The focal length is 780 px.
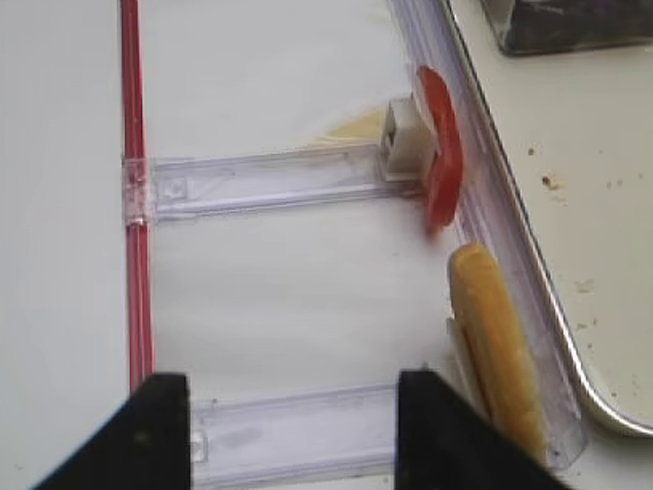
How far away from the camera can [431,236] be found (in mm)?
391

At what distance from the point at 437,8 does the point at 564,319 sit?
0.22m

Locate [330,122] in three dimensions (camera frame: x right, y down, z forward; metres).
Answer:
(0.002, -0.067, 0.430)

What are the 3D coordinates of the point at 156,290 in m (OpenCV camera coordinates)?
(-0.081, 0.022, 0.367)

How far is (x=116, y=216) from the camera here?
389mm

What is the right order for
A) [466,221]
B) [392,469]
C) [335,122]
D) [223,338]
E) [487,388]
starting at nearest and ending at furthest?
[487,388]
[392,469]
[223,338]
[466,221]
[335,122]

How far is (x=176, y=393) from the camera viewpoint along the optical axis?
10.7cm

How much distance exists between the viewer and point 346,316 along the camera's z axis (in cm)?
36.5

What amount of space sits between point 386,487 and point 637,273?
162mm

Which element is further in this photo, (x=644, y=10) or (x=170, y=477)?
(x=644, y=10)

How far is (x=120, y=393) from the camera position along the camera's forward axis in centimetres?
33.9

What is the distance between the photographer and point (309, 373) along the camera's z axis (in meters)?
0.35

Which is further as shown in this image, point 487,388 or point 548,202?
point 548,202

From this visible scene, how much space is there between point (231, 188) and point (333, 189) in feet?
0.17

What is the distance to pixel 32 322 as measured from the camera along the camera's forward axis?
355 mm

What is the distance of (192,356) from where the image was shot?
1.149 feet

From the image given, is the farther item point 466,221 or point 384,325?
point 466,221

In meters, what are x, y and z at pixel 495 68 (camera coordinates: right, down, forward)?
(0.096, -0.101, 0.456)

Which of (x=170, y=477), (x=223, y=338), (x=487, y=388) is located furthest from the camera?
(x=223, y=338)

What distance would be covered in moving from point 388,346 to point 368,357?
0.01m

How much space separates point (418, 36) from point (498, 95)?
63 millimetres

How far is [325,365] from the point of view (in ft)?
1.15

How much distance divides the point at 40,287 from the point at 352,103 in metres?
0.19
